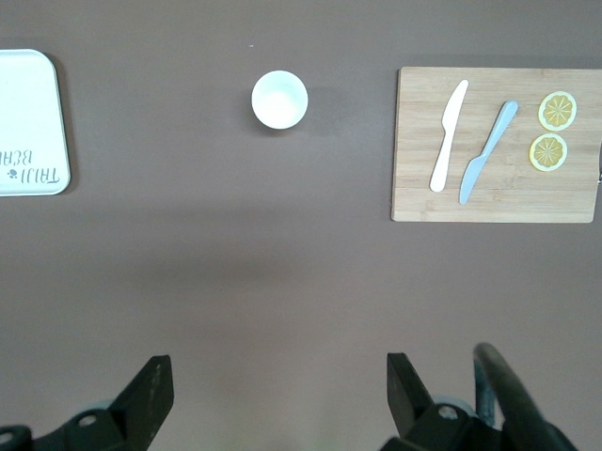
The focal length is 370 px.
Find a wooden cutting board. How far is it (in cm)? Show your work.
Position in the image: (513, 188)
Endpoints: (496, 221), (498, 69)
Apparent size = sqrt((498 - 496)^2 + (221 - 69)^2) = 152 px
Real size: about 23.7 cm
Depth = focal length * real size / apparent size = 370 * 23.7 / 152 = 57.7 cm
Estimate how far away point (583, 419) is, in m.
0.67
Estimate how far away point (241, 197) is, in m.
0.60
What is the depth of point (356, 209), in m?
0.60
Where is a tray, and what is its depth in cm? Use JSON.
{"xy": [33, 123], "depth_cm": 57.3}
